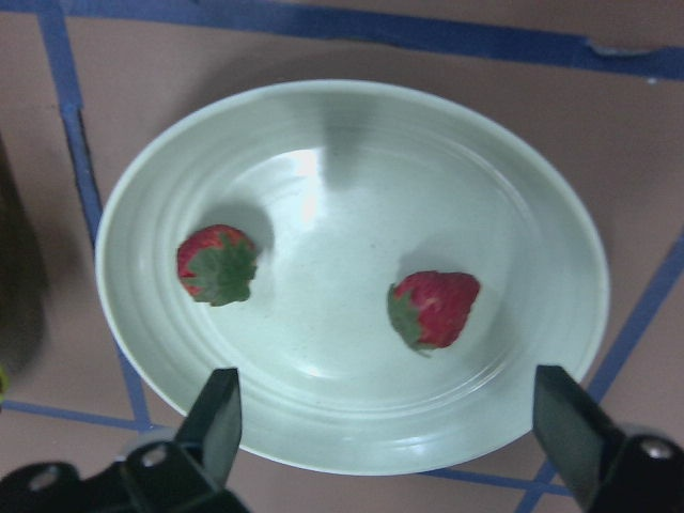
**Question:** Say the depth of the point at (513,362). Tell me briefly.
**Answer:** The camera is 21.6 cm from the point at (513,362).

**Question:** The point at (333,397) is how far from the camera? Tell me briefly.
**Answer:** It's about 25.1 cm away.

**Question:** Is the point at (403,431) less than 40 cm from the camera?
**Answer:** yes

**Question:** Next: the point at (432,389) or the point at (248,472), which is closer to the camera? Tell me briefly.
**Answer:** Pretty sure it's the point at (432,389).

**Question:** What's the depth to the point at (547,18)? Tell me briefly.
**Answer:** Depth: 14.9 cm.

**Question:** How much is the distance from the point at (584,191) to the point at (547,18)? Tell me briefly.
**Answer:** Looks like 6.2 cm.

